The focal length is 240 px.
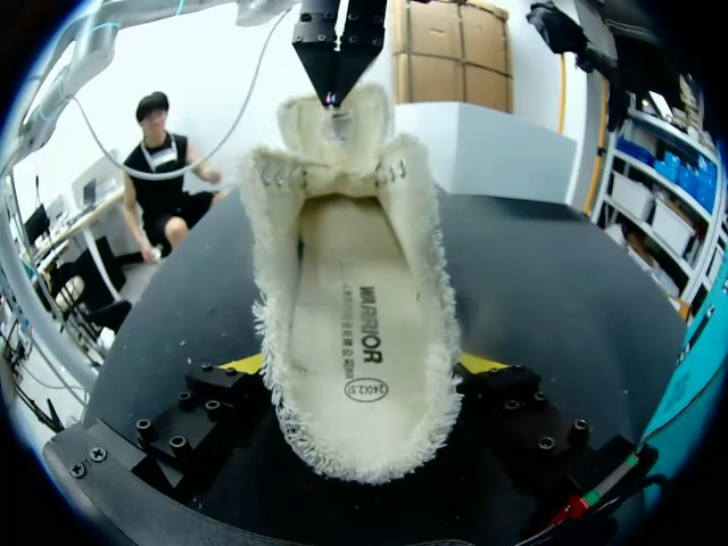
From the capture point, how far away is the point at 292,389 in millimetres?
81

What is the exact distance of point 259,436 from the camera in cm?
8.5

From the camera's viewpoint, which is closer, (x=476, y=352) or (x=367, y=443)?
(x=367, y=443)

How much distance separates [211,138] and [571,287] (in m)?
1.78

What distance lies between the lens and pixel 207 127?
3.639ft

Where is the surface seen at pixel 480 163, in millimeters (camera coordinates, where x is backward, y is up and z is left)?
(-307, 160, -173)

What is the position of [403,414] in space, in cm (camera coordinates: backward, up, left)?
(-8.2, -5.7, -1.5)

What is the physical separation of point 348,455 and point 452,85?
1.59 m

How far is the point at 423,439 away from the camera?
6.7 cm

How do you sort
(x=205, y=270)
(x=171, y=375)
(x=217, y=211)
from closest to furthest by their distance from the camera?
(x=171, y=375), (x=205, y=270), (x=217, y=211)

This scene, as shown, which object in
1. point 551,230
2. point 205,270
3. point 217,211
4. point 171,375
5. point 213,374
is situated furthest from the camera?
point 217,211

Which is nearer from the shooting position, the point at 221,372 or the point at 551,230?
the point at 221,372

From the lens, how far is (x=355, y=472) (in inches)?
2.30

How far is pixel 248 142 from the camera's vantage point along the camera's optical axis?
1237mm

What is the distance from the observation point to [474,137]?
281mm

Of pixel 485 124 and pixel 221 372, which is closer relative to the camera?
pixel 221 372

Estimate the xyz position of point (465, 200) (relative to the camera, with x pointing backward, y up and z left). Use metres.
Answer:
(-0.313, 0.099, -0.143)

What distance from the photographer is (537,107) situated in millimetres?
1089

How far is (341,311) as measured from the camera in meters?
0.12

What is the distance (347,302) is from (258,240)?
0.180ft

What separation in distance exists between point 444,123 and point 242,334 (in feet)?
1.21

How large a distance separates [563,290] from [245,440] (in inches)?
9.46

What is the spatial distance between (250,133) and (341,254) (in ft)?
4.96
